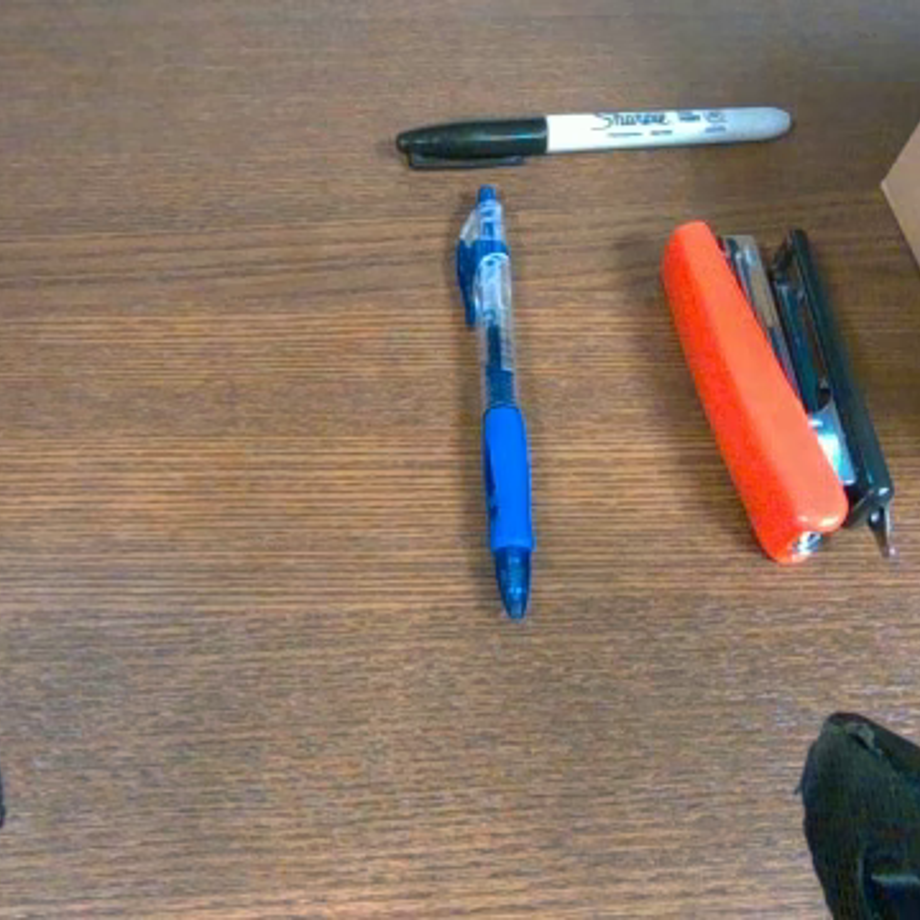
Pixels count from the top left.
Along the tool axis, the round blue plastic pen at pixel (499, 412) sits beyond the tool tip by 13 cm.
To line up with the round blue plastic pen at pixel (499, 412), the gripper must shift right.
